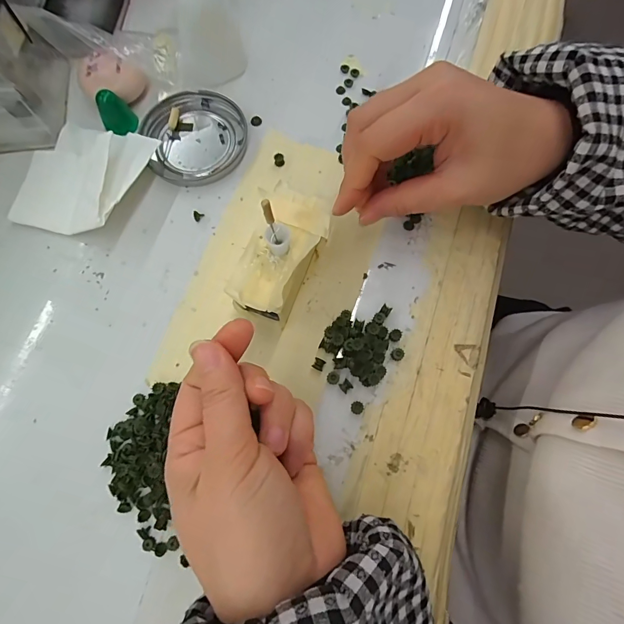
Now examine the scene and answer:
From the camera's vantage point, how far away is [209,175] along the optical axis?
28.8cm

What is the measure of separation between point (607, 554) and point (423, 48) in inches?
14.22

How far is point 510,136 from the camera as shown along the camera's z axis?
0.199m

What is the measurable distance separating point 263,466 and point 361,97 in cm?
28.2

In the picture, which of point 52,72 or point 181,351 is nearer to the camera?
point 181,351

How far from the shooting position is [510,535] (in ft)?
0.837

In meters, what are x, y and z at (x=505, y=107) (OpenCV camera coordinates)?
(0.096, -0.102, 0.194)

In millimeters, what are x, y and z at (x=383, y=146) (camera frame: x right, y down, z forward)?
(37, -85, 201)

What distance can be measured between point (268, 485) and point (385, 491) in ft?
0.329

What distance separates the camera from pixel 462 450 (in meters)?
0.235

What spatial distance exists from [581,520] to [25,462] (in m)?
0.298

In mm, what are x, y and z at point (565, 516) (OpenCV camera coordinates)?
(117, 95, 181)

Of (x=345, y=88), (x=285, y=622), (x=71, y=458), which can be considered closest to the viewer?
(x=285, y=622)

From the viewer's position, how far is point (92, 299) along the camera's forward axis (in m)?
0.261

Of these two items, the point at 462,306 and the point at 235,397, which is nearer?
the point at 235,397

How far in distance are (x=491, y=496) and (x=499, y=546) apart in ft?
0.107

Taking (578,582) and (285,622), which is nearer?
(285,622)

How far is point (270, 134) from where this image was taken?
0.298 meters

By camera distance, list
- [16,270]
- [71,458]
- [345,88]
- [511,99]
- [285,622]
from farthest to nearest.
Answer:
[345,88] > [16,270] > [71,458] > [511,99] > [285,622]

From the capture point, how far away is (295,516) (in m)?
0.155

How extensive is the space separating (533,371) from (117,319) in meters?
0.307

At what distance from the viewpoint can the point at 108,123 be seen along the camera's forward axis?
29.2 centimetres

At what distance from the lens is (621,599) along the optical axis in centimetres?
14.5
